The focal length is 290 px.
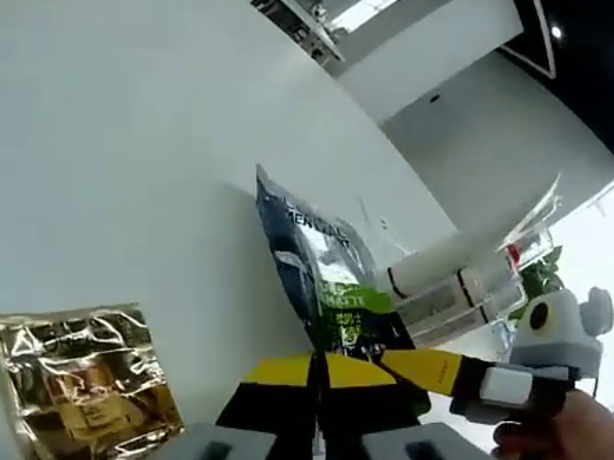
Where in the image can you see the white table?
(67, 146)

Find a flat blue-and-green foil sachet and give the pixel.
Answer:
(323, 270)

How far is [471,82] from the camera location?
9.037 feet

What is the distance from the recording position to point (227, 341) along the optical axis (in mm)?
122

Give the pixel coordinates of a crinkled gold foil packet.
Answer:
(81,395)

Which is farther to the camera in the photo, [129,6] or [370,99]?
[370,99]

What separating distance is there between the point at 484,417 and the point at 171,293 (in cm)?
19.8

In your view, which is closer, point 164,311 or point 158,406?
point 158,406

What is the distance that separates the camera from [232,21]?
371 millimetres

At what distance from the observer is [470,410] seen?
0.136 meters

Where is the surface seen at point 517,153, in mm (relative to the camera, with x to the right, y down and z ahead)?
(2014, -721, 2205)

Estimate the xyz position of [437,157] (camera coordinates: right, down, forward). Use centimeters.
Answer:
(136.6, -75.7, 279.5)

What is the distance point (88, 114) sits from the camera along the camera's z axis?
0.369ft

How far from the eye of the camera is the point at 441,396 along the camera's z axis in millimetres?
257

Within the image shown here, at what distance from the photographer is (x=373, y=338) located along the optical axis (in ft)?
0.538

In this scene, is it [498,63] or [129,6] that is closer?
[129,6]

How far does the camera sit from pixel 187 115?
0.180 meters

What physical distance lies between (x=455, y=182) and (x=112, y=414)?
2.975 m

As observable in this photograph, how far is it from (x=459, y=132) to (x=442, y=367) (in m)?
3.186

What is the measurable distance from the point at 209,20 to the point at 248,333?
0.388 meters
